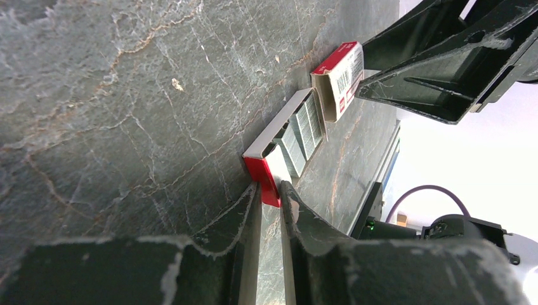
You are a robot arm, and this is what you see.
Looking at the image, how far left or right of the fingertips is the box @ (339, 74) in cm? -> right: 4.9
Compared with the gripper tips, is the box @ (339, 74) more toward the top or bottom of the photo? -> top
